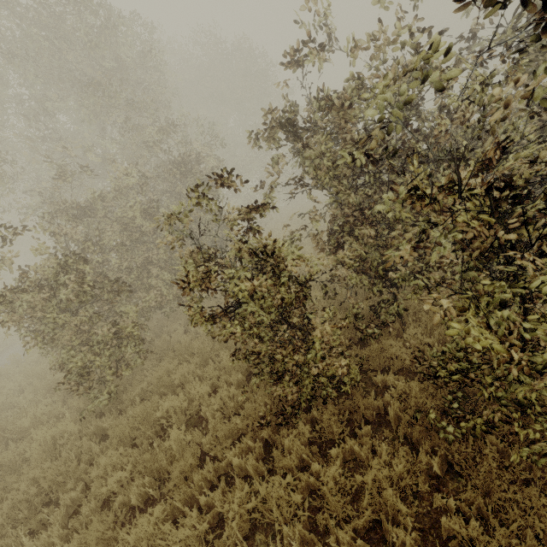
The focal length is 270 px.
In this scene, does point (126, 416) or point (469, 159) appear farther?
point (126, 416)

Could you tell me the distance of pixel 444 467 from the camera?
135 inches

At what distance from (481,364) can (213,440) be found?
170 inches

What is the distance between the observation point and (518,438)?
10.9 ft

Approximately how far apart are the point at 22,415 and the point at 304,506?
7340 mm

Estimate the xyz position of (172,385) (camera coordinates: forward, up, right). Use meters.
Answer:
(6.34, -2.58, -2.35)

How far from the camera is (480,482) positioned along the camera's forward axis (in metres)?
2.89

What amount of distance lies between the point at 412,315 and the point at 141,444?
6317 mm

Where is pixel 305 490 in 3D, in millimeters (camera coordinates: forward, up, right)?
(3645, -2887, 427)

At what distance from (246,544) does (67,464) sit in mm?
3974

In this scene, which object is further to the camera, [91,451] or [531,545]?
[91,451]

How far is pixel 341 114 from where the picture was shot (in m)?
4.06

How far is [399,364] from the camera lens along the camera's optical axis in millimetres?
5121

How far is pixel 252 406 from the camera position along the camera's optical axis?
5.02 m

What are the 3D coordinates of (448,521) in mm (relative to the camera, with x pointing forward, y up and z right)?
(2857, -2594, 1826)

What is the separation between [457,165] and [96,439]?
25.1 ft

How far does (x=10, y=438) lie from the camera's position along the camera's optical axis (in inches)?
257

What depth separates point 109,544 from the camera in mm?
3627

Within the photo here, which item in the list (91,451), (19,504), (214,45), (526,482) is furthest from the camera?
(214,45)

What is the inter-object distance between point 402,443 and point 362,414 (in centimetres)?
72

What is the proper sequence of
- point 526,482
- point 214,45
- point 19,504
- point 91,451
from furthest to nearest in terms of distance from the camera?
point 214,45
point 91,451
point 19,504
point 526,482

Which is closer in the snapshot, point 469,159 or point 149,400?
point 469,159

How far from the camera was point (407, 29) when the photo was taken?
10.6ft
